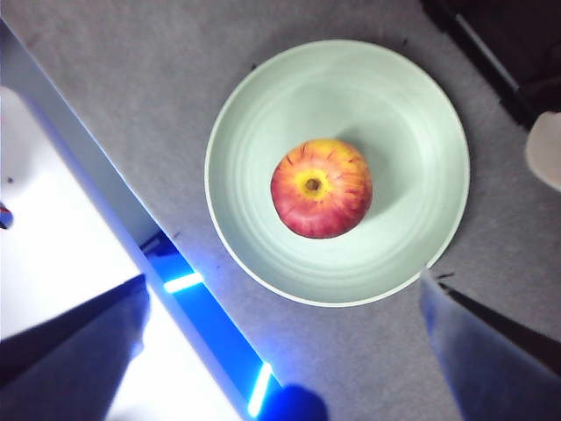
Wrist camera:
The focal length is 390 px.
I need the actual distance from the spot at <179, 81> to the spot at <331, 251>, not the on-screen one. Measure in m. 0.192 metres.
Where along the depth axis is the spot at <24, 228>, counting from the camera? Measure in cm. 37.1 centimetres.
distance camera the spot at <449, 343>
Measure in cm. 11.0 centimetres.
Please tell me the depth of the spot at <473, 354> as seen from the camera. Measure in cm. 9.9 centimetres.
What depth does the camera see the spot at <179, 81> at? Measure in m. 0.336 metres.
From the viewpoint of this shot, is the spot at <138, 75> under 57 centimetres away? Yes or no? Yes.
